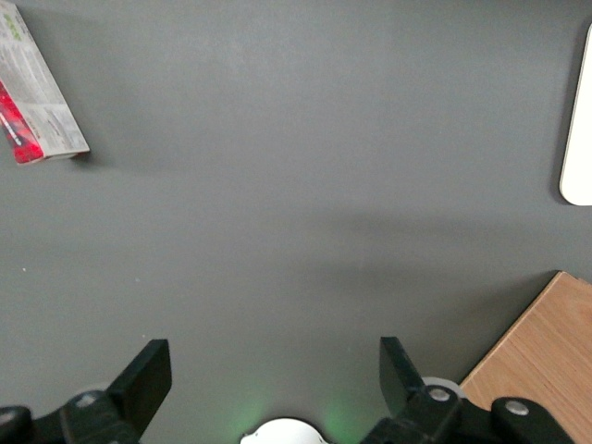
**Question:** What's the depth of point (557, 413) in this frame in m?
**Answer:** 0.466 m

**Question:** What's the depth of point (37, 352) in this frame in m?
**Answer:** 0.684 m

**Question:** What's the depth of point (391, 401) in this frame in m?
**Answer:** 0.130 m

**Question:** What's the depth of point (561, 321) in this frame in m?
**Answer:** 0.523 m

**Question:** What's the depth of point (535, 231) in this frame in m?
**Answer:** 0.555 m

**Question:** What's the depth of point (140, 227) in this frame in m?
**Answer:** 0.594 m

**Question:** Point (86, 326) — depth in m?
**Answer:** 0.660 m

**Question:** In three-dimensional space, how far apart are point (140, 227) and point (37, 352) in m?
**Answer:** 0.351 m

